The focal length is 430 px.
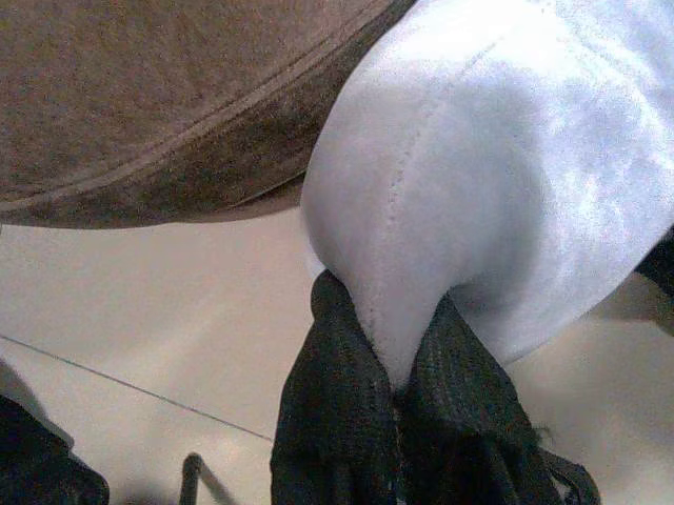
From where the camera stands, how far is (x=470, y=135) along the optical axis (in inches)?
2.91

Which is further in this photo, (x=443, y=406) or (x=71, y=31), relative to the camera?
(x=71, y=31)

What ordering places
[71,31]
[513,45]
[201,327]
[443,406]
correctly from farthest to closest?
1. [201,327]
2. [71,31]
3. [513,45]
4. [443,406]

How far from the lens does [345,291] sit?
0.069 metres

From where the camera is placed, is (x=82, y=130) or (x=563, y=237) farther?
(x=82, y=130)

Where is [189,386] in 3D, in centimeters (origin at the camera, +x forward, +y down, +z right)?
(60.4, 19.3, -21.3)

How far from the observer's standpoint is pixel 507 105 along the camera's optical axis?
8.4cm

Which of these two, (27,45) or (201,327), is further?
(201,327)

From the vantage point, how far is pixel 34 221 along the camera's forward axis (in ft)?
0.786

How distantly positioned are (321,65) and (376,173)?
12.9 cm

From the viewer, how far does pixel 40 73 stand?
178 millimetres

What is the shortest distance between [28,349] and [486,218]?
806 mm

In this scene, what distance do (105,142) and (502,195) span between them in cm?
18.2

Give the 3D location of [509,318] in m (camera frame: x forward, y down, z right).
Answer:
(0.097, 0.015, 0.039)

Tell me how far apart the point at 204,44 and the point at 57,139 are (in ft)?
0.272

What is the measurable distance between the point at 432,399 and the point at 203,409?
61.1 centimetres

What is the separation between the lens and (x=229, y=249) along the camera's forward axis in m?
0.576

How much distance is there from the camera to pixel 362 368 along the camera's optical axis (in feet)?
0.203

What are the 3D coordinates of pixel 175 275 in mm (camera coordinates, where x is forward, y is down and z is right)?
(599, 34, -230)

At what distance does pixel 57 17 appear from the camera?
0.170 m

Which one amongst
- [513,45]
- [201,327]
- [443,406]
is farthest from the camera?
[201,327]

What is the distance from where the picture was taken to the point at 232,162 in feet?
0.701

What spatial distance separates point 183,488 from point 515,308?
653 millimetres
